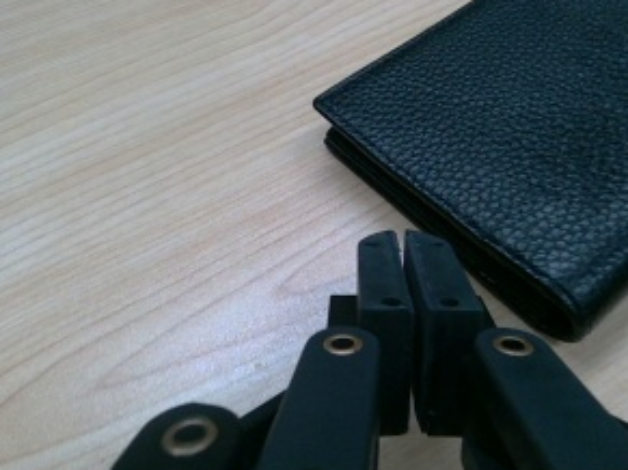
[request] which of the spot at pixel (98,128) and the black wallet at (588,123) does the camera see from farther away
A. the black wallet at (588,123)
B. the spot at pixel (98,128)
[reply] B.
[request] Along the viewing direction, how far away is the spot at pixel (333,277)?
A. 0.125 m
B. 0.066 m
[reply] A.
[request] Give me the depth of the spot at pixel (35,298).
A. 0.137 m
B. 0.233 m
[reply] A.
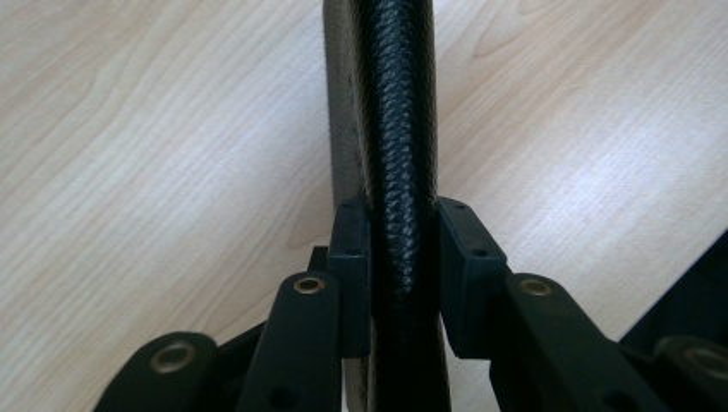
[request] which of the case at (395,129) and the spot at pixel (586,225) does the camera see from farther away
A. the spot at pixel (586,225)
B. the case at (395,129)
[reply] A.
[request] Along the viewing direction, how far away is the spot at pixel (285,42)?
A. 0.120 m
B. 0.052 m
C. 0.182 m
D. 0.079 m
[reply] C.
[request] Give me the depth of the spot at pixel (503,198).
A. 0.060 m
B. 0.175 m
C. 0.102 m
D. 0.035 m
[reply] B.
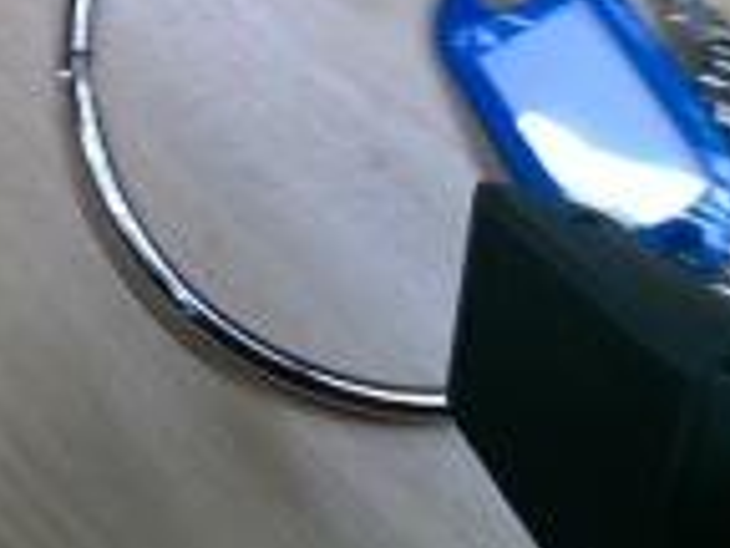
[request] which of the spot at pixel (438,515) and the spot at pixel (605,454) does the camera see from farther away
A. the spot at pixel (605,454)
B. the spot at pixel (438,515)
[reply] B.
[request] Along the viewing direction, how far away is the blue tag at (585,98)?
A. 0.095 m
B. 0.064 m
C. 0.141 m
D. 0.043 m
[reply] C.
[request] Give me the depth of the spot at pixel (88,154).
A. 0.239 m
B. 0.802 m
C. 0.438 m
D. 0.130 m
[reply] D.
